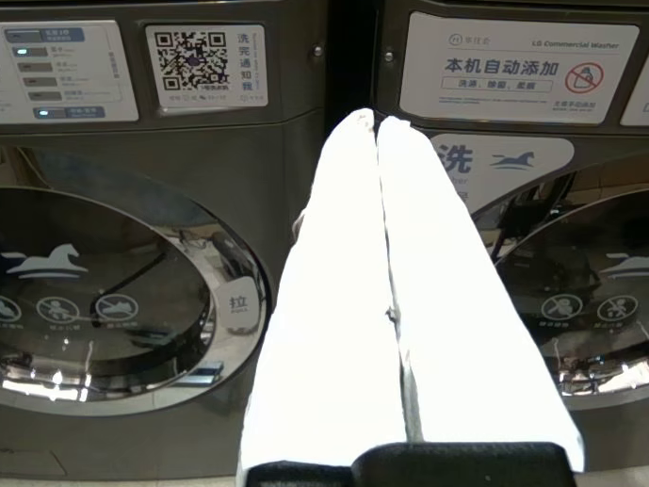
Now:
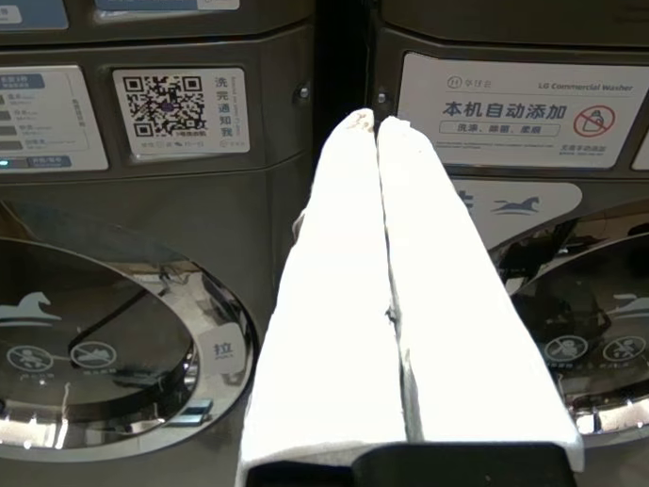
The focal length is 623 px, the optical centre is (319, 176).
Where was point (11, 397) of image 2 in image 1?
[38, 353]
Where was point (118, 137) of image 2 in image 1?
[148, 89]
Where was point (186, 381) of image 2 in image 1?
[203, 337]
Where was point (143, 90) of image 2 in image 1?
[172, 45]
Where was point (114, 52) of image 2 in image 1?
[148, 8]
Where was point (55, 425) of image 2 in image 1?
[78, 380]
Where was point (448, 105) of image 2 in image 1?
[450, 62]
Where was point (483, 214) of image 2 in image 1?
[482, 168]
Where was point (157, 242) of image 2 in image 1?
[180, 194]
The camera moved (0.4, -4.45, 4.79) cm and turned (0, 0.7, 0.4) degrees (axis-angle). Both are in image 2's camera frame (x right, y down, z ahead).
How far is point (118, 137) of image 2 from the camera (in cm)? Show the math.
Same point in image 1: (148, 89)
Lens distortion: small
With the camera's turn undone = (148, 89) rotated by (0, -0.7, -0.4) degrees = (139, 90)
Disparity in y = 90 − 137 = -47 px
Pixels from centre = 90 − 176 = -86 px
Depth = (focal length × move down − pixels from centre × move ahead) / disparity = (623 × (-4.45) − (-86) × 4.79) / (-47) = (-2772.35 − (-411.94)) / (-47) = -2360.41 / (-47) = 50.2 cm
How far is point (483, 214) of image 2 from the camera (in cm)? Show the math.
Same point in image 1: (482, 168)
Lens distortion: small
With the camera's turn undone = (482, 168) rotated by (0, -0.7, -0.4) degrees = (474, 167)
Disparity in y = 167 − 214 = -47 px
Pixels from centre = 167 − 176 = -9 px
Depth = (focal length × move down − pixels from centre × move ahead) / disparity = (623 × (-4.45) − (-9) × 4.79) / (-47) = (-2772.35 − (-43.11)) / (-47) = -2729.24 / (-47) = 58.1 cm
